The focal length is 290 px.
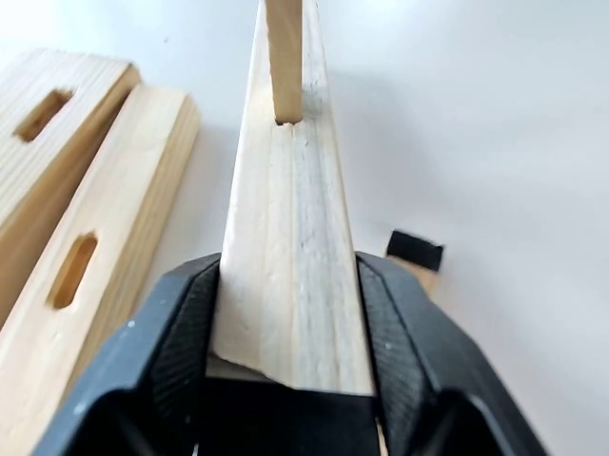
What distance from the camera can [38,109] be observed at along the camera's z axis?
0.478ft

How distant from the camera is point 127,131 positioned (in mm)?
151

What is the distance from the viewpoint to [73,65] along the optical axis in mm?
161

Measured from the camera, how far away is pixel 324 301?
79 mm

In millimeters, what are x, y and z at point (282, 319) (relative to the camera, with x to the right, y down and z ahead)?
(-4, 20, 77)

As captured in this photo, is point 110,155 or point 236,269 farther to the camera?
point 110,155

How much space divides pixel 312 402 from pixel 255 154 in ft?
0.284

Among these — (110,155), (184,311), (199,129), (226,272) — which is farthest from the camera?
(199,129)

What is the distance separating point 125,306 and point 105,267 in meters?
0.018

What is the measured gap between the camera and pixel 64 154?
13.4 cm

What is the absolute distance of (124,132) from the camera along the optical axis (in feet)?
0.495

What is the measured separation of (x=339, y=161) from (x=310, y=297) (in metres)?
0.056

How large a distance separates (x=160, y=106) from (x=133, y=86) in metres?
0.025

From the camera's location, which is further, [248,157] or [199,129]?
[199,129]

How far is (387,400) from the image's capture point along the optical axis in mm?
63

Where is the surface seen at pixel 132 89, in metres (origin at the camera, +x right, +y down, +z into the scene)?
(-0.095, -0.089, 0.167)

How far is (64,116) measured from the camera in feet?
0.471

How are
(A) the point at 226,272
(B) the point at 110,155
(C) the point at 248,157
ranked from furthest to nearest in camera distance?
(B) the point at 110,155 > (C) the point at 248,157 > (A) the point at 226,272

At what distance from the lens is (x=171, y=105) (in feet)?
0.527

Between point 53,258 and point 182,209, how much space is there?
2.20 inches

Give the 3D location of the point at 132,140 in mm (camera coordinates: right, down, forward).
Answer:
(-85, -54, 149)

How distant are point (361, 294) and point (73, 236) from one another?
0.398 feet

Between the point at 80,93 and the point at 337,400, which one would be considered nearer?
the point at 337,400
